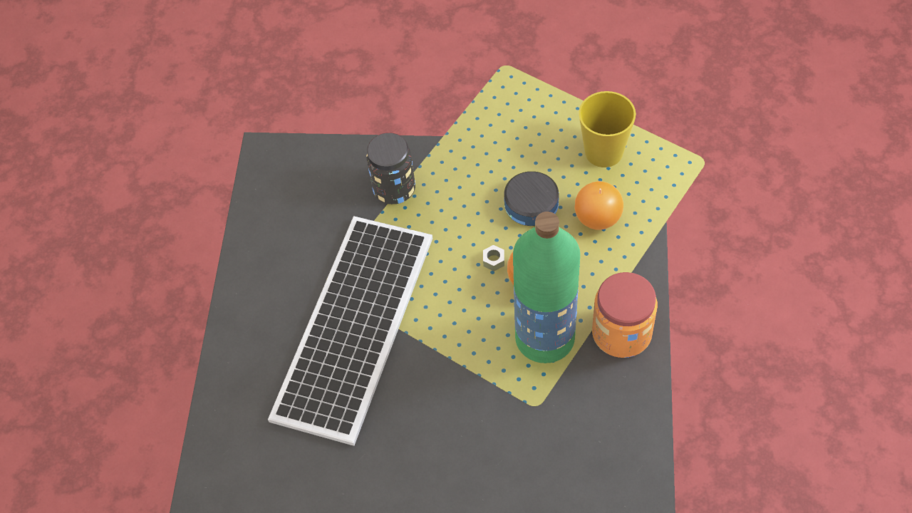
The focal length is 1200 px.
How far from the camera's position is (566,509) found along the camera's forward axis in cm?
162.2

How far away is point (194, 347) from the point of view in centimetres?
278.4

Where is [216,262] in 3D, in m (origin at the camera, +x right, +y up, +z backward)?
(-0.580, -0.015, -2.902)

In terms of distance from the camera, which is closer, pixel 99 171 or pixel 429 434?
pixel 429 434

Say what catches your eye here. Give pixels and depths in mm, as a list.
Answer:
- jar [624, 315]: 1647 mm
- keyboard [351, 331]: 1761 mm

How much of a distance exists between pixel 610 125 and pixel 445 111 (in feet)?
4.044

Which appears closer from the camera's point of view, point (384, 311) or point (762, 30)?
point (384, 311)

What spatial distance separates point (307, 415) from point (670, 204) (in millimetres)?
648

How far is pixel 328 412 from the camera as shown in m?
1.696

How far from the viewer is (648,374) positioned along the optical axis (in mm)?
1719

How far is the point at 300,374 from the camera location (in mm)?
1730

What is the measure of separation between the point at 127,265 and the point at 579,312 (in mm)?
1504

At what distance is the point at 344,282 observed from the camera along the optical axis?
1.806 m

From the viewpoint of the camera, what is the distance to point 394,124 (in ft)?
10.140

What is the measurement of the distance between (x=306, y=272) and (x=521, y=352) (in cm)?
35.7

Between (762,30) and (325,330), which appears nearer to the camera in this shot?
(325,330)

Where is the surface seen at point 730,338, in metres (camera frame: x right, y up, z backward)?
(0.625, -0.187, -2.719)

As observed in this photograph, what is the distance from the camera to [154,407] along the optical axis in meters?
2.710
